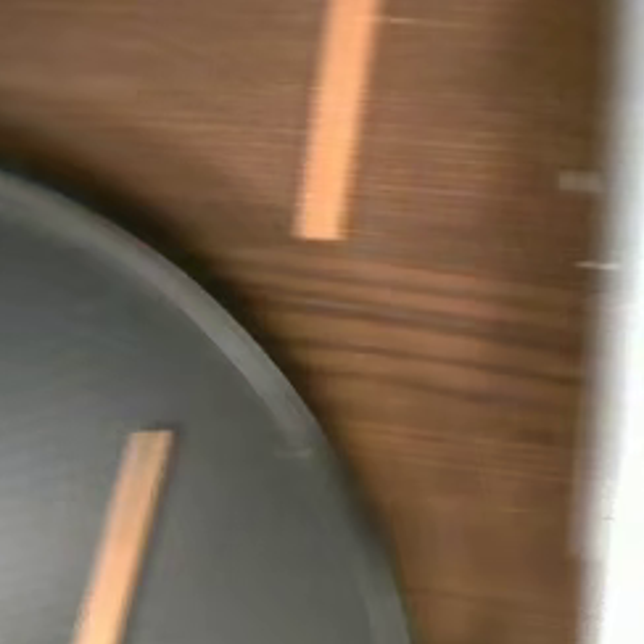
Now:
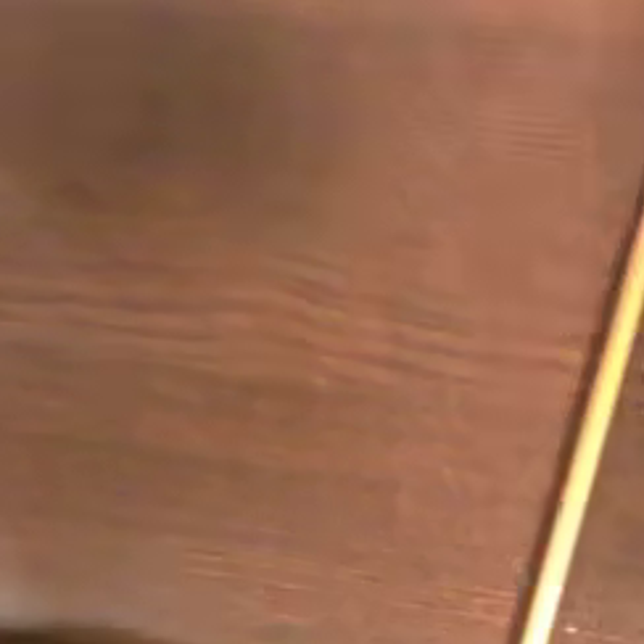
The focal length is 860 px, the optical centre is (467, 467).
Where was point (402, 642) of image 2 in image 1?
[237, 57]
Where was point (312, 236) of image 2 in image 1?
out of view
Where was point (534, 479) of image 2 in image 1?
out of view
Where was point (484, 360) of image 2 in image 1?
out of view
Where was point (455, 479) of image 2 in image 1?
out of view
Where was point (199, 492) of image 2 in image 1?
out of view
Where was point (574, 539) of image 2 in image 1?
out of view
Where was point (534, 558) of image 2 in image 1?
out of view
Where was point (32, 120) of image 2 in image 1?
out of view
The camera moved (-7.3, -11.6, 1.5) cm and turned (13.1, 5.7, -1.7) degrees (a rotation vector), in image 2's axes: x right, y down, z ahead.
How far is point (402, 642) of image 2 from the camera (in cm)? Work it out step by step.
Same point in image 1: (237, 57)
Lens distortion: small
Without the rotation = (237, 57) rotated by (-13.1, -5.7, 1.7) degrees = (173, 262)
Disparity in y = 262 − 642 = -380 px
Pixels from centre = 262 − 467 = -205 px
Depth = (focal length × move down − pixels from centre × move ahead) ÷ disparity = (860 × (-11.6) − (-205) × 1.5) ÷ (-380) = (-9976 − (-307.5)) ÷ (-380) = -9668.5 ÷ (-380) = 25.4 cm
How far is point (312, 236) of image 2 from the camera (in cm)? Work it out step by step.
Same point in image 1: out of view, so can't triangulate
Estimated depth ≈ 25.3 cm
